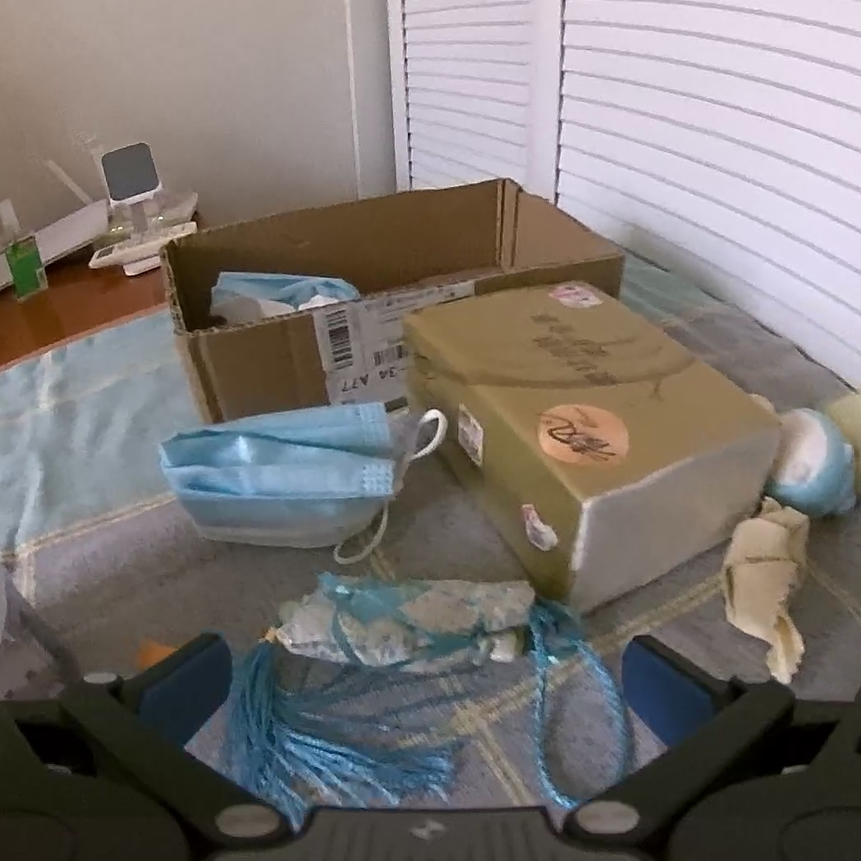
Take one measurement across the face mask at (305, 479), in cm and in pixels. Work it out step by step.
Real size ≈ 5.2 cm
Edges: (302, 410), (308, 548)
Apparent size = √((308 − 302)² + (548 − 410)²) = 138 px
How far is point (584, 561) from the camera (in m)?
0.183
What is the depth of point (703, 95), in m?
0.331
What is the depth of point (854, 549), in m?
0.218
